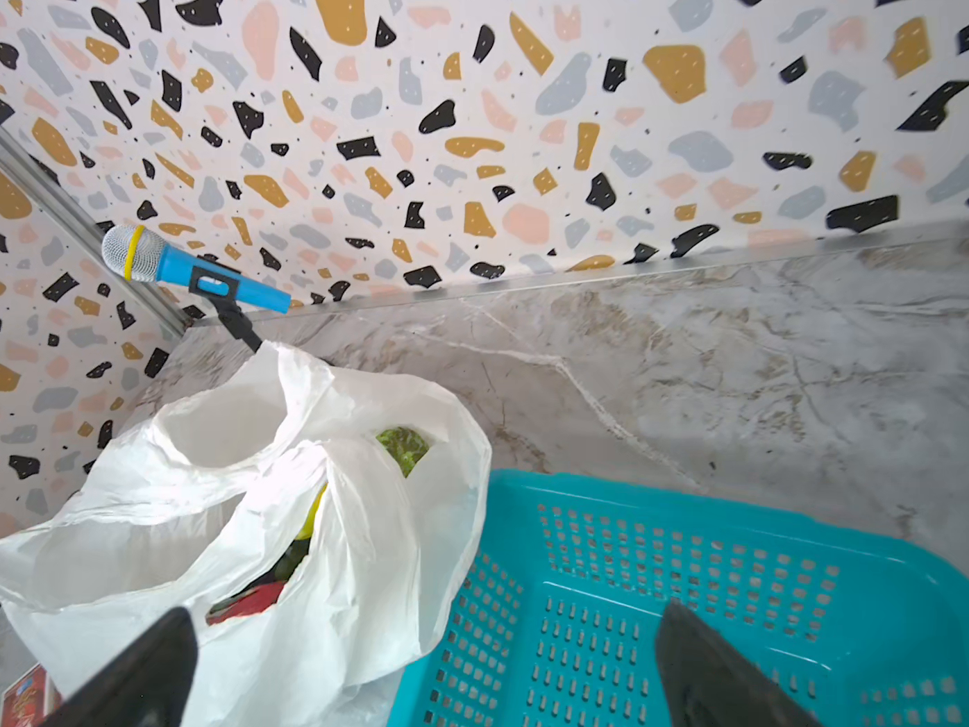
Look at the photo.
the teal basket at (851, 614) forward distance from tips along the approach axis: 105 mm
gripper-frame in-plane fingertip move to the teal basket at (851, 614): 234 mm to the right, 142 mm down
